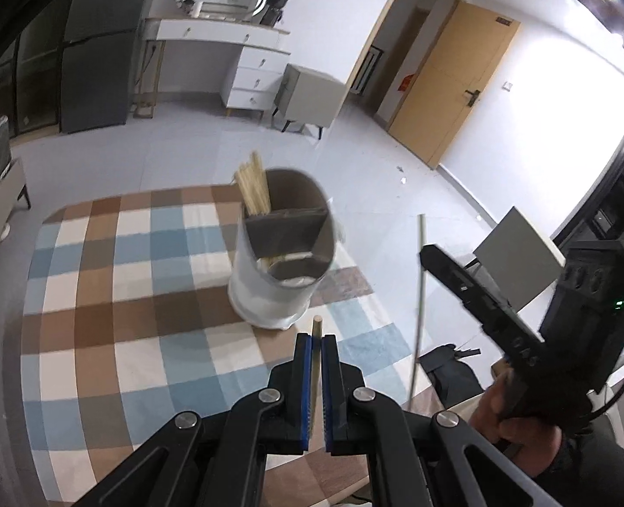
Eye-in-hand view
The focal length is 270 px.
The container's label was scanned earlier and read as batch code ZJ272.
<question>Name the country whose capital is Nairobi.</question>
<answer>Kenya</answer>
<question>Let me know the depth of the surface at x=372, y=241.</question>
<answer>46.6 inches</answer>
<question>distance from the grey divided utensil holder at x=278, y=264 to the surface at x=407, y=163?</question>
<answer>93.2 inches</answer>
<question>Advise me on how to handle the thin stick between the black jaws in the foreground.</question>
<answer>Grip it gently and keep it upright.</answer>
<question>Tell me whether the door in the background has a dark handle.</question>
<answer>Yes, it does.</answer>
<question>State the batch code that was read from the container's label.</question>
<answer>ZJ272</answer>
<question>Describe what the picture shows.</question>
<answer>A black gripper holds a thin wooden stick over a checked table with a divided container of sticks, while a hand holds another black gripper device on the right in a room with a white dressing table and a wooden door.</answer>
